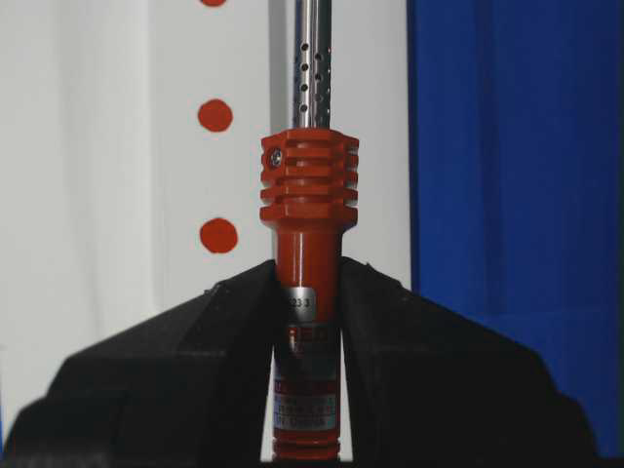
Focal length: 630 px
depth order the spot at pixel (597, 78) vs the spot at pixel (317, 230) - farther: spot at pixel (597, 78)
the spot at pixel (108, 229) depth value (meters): 0.337
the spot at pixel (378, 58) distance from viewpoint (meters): 0.359
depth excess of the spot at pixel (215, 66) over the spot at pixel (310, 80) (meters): 0.190
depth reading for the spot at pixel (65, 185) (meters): 0.330
